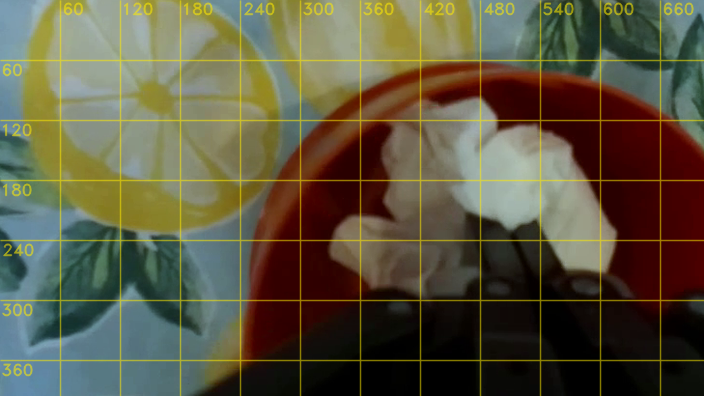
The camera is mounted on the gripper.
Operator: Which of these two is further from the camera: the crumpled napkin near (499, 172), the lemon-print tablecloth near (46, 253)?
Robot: the lemon-print tablecloth
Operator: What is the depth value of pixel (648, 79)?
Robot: 22.3 cm
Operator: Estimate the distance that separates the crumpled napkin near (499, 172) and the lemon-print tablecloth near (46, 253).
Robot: 14.4 cm
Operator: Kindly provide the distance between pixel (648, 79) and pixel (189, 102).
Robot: 14.5 cm
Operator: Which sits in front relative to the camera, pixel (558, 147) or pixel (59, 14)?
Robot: pixel (558, 147)
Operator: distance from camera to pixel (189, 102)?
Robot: 21.7 cm
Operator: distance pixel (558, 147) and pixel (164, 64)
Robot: 11.9 cm
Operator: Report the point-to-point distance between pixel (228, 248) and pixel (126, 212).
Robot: 3.3 cm
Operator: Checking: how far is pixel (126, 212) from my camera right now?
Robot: 22.2 cm
